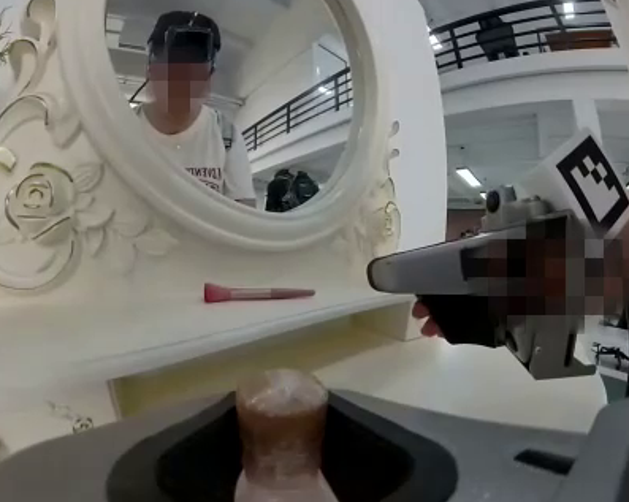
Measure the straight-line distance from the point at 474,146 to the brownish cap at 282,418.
180.3 in
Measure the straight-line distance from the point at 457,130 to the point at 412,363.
144.6 in
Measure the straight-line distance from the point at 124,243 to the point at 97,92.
5.9 in
